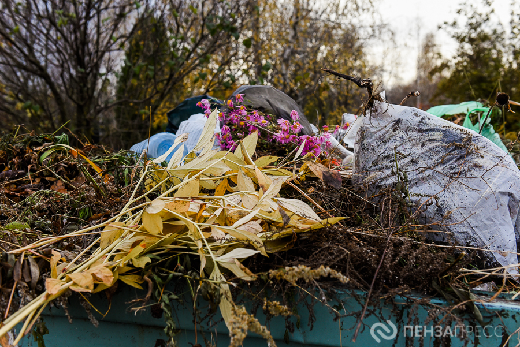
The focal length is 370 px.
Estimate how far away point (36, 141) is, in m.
1.34
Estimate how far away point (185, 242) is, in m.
0.77
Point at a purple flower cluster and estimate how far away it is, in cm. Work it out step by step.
Location: (257, 122)
Endpoints: (197, 104), (330, 142)
Apparent size = sqrt((330 - 197)^2 + (142 - 104)^2) = 138 px
Physical size ≈ 49.9 cm
Distance = focal length * physical size / apparent size = 370 * 49.9 / 138 = 133.8 cm
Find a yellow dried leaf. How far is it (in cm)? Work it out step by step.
Location: (298, 208)
Endpoints: (277, 198), (320, 218)
Apparent size = sqrt((320 - 277)^2 + (218 - 198)^2) = 47 px
Physical size ≈ 10.4 cm
Distance = focal length * physical size / apparent size = 370 * 10.4 / 47 = 81.9 cm
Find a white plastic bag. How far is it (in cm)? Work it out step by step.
Location: (196, 130)
Endpoints: (177, 130), (219, 131)
Apparent size = sqrt((219 - 177)^2 + (131 - 130)^2) = 42 px
Physical size ≈ 19.1 cm
Distance = focal length * physical size / apparent size = 370 * 19.1 / 42 = 168.3 cm
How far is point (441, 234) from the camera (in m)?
0.90
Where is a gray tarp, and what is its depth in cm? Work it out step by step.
Location: (273, 103)
Endpoints: (239, 88), (309, 125)
Apparent size = sqrt((309 - 239)^2 + (125 - 88)^2) = 79 px
Physical size ≈ 32.8 cm
Distance = focal length * physical size / apparent size = 370 * 32.8 / 79 = 153.6 cm
